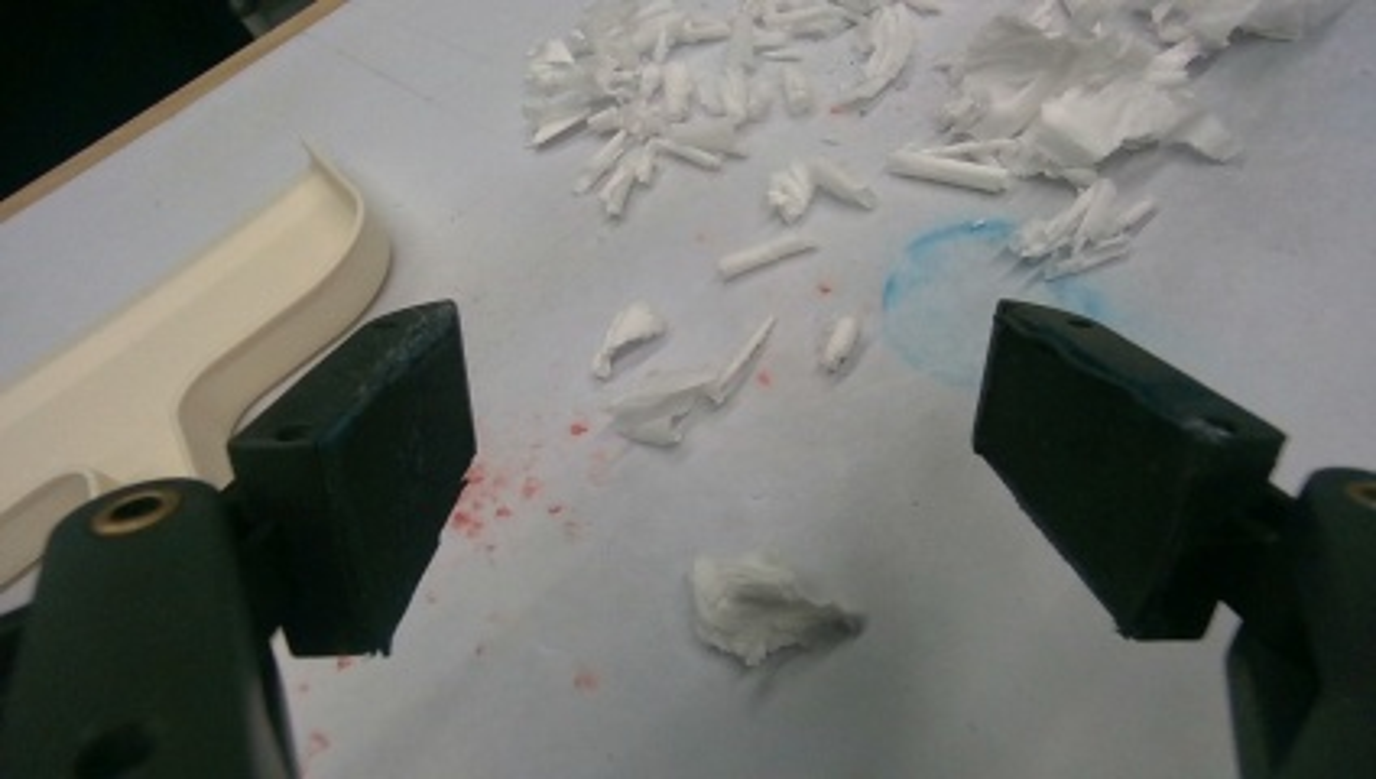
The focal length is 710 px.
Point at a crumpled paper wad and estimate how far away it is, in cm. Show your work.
Pixel: (764, 605)
Edge pixels: (689, 575), (815, 643)
Span in the image = √((815 - 689)² + (643 - 575)²) = 143 px
Real span ≈ 2.6 cm
Distance from the camera = focal length × real span / span in the image = 710 × 2.6 / 143 = 12.9 cm
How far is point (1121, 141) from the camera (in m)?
0.168
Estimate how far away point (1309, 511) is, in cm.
6.6
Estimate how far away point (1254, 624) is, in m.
0.068
